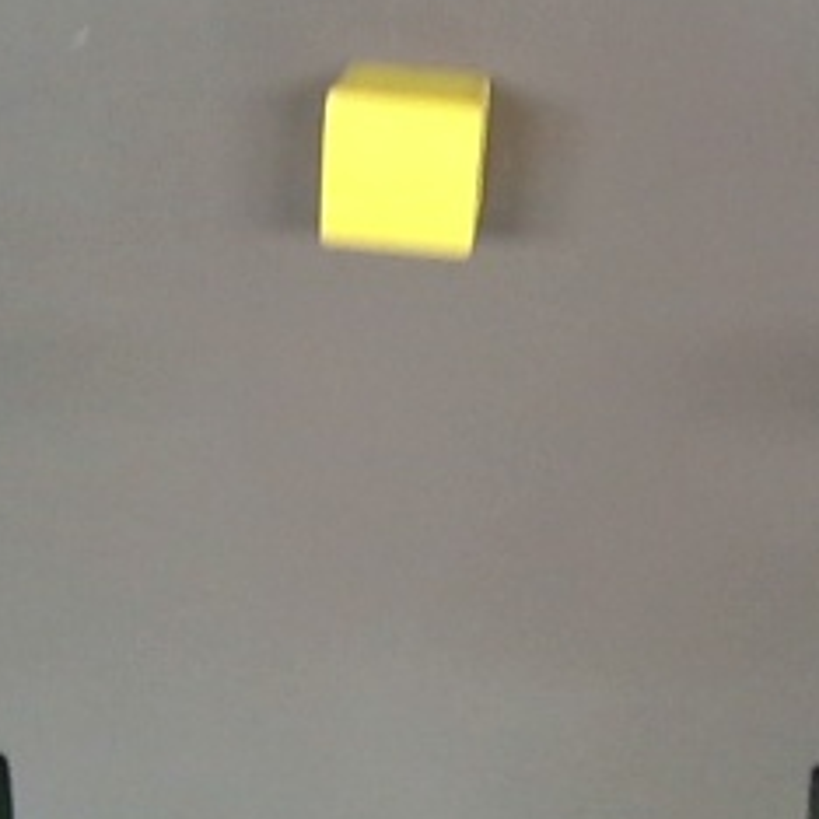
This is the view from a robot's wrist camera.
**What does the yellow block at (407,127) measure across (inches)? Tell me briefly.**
The breadth of the yellow block at (407,127) is about 2.0 inches.

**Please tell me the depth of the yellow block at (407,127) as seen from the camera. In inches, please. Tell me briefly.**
From where the picture was taken, the yellow block at (407,127) is about 16.7 inches away.

